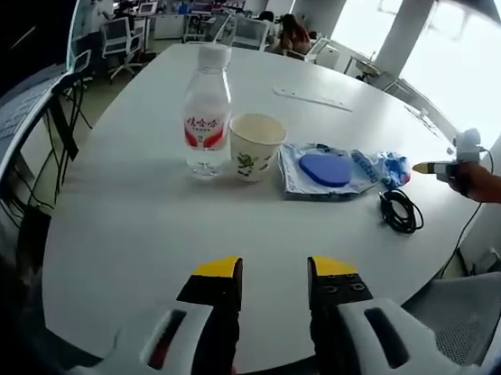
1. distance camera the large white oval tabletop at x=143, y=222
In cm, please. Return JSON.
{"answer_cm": 18.6}
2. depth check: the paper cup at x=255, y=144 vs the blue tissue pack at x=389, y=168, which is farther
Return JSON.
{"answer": "blue tissue pack"}
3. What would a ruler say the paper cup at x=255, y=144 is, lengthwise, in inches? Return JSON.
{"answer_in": 3.7}
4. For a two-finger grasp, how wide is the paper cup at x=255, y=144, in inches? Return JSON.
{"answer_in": 2.4}
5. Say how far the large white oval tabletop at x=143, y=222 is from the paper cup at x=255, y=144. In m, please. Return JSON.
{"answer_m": 0.167}
